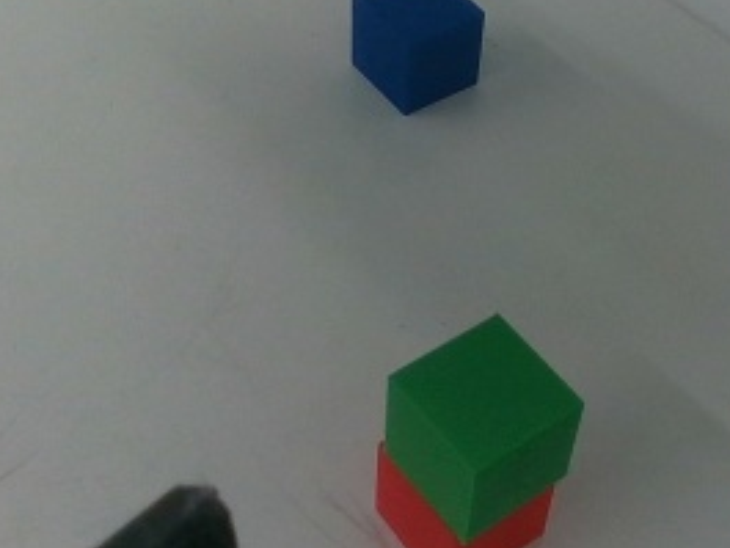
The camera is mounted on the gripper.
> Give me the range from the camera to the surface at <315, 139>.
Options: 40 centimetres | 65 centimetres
65 centimetres
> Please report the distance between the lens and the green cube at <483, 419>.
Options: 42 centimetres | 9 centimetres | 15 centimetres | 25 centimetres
42 centimetres
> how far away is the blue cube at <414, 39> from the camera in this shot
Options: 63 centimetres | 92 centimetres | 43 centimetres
63 centimetres
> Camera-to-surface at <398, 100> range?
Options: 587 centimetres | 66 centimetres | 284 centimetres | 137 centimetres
66 centimetres
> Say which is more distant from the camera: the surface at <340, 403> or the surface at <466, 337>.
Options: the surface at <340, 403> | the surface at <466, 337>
the surface at <340, 403>
